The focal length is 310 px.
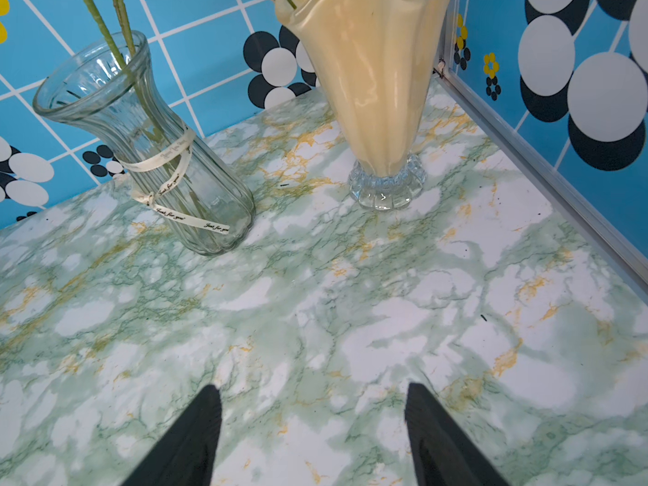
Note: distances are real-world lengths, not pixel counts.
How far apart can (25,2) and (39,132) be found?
0.559 ft

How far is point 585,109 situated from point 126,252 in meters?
0.564

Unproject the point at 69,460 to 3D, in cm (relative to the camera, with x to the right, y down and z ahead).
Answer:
(-24.8, 19.5, 29.2)

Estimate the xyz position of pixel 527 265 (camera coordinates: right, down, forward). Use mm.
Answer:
(187, 19, 299)

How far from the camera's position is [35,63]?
0.372 meters

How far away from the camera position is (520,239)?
31.2cm

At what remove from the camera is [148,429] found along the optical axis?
292 mm

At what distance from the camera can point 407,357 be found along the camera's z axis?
281 mm

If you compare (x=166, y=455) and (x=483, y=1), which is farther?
(x=483, y=1)

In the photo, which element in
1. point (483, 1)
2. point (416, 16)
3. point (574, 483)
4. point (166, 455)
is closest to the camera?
point (166, 455)

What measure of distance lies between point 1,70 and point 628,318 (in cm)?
72.3

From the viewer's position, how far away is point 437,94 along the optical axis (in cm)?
43.7

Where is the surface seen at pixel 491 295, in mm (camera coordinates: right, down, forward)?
(151, 44, 293)

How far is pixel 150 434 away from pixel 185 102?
42.3 centimetres

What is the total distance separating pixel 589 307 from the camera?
0.273 metres

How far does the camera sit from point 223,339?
321 mm

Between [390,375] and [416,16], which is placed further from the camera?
[390,375]

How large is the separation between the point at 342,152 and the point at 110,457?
1.318 ft

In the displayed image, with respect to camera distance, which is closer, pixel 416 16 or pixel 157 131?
pixel 416 16

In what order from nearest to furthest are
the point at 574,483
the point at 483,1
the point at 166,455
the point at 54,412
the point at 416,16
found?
1. the point at 166,455
2. the point at 416,16
3. the point at 574,483
4. the point at 54,412
5. the point at 483,1

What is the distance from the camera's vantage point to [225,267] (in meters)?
0.365

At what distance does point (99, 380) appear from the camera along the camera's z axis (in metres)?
0.326

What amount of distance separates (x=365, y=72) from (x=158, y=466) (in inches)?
9.06
